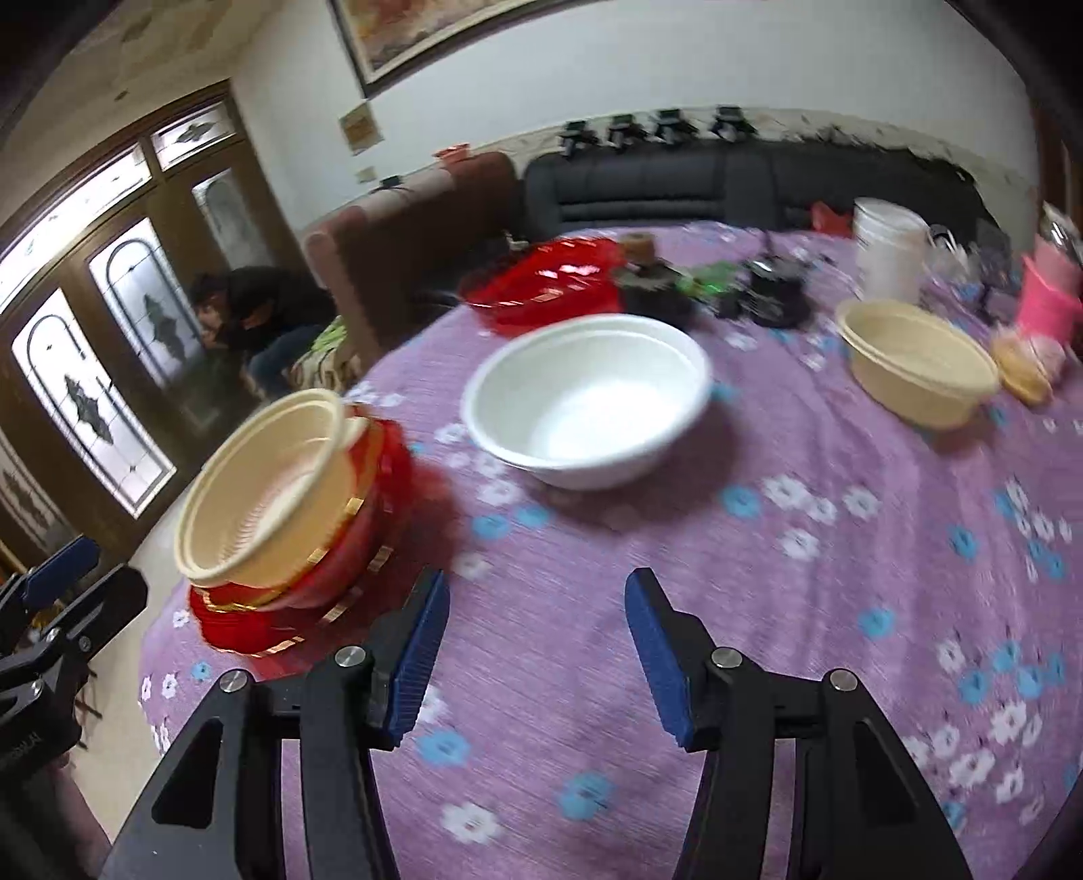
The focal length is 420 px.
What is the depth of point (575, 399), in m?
0.30
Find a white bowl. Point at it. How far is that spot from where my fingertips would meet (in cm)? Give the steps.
Where the fingertips would meet: at (539, 581), depth ≈ 12.9 cm
White bowl: at (587, 400), depth ≈ 29.6 cm
Forward = object depth − fingertip depth = 29.6 − 12.9 = 16.7 cm
Right of the fingertips ≈ 3.7 cm
Down from the fingertips ≈ -8.5 cm
Total distance = √(forward² + right² + down²) = √(16.7² + 3.7² + (-8.5)²) = 19.1 cm
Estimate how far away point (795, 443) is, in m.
0.23
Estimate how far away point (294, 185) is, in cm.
212.5
